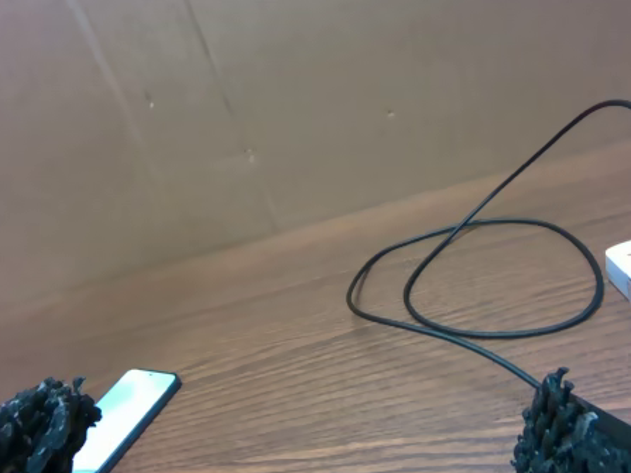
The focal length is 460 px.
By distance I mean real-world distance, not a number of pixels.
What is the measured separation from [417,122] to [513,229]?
0.620ft

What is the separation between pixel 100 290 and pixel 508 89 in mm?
633

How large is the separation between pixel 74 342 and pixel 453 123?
54.9cm

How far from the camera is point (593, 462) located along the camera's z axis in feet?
0.247

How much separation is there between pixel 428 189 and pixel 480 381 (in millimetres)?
339

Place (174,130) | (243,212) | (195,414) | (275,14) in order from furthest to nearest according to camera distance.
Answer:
(243,212) > (174,130) > (275,14) > (195,414)

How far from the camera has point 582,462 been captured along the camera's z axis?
0.079 metres

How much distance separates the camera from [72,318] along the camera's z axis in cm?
63.7

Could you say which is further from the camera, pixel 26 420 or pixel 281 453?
pixel 281 453

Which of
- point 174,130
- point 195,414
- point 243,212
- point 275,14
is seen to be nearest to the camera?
point 195,414

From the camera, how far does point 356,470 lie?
0.940 ft

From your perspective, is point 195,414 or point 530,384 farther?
point 195,414

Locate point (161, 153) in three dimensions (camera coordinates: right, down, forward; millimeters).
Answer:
(-211, -114, 624)

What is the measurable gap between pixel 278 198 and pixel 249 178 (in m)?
0.049

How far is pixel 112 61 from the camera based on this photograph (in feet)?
1.887

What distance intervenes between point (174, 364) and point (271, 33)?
391 mm

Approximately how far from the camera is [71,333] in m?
0.598

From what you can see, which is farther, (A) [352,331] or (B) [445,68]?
(B) [445,68]

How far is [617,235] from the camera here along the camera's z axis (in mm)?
399

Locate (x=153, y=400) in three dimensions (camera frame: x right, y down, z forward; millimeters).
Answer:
(-143, 144, 399)

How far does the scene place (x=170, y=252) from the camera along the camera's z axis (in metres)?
0.694

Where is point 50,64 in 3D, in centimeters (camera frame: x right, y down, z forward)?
(-34.4, -22.3, 58.4)

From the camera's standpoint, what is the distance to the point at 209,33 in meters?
0.549
